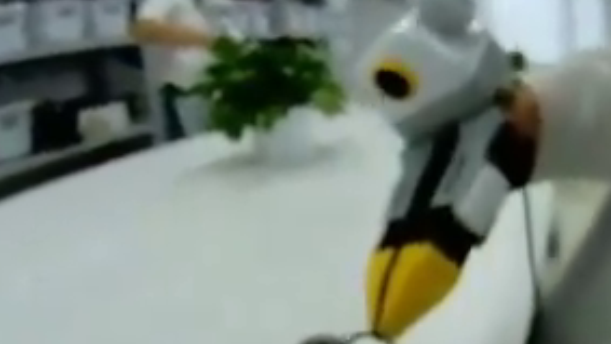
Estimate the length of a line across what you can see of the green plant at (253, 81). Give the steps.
Actual span ≈ 29.2 cm
Edge pixels: (200, 95), (326, 64)
Apparent span = √((326 - 200)² + (95 - 64)²) = 130 px
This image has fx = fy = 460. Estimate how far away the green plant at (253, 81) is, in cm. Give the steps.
Depth = focal length × actual span / apparent span = 460 × 29.2 / 130 = 103.3 cm
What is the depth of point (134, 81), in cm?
302.1
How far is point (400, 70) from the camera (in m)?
0.23
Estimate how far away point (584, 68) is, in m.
0.26
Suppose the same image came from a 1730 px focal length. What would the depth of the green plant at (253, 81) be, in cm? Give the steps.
Depth = focal length × actual span / apparent span = 1730 × 29.2 / 130 = 388.6 cm
